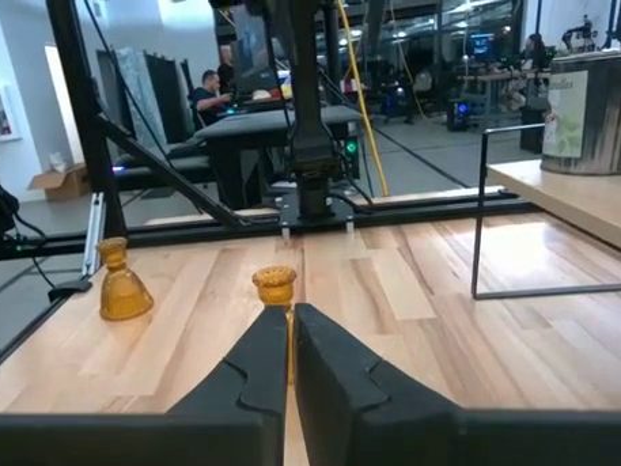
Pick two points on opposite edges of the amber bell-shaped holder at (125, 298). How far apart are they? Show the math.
Physical size ≈ 9.9 cm
Edge pixels: (124, 238), (126, 318)
Size in pixels = √((126 - 124)² + (318 - 238)²) = 80 px
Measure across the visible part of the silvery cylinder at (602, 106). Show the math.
Physical size ≈ 9.1 cm
Edge pixels: (595, 175), (608, 52)
Size in pixels = √((608 - 595)² + (175 - 52)²) = 124 px
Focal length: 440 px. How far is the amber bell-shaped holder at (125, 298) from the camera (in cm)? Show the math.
Distance = focal length × physical size / size in pixels = 440 × 9.9 / 80 = 54.5 cm
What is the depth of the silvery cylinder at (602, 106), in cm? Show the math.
Distance = focal length × physical size / size in pixels = 440 × 9.1 / 124 = 32.3 cm
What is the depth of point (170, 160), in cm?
134.7
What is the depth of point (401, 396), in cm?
6.2
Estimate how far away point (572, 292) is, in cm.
46.5
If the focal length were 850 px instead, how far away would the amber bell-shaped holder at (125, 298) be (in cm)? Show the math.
Distance = focal length × physical size / size in pixels = 850 × 9.9 / 80 = 105.2 cm
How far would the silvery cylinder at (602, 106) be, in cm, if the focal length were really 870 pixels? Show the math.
Distance = focal length × physical size / size in pixels = 870 × 9.1 / 124 = 63.8 cm
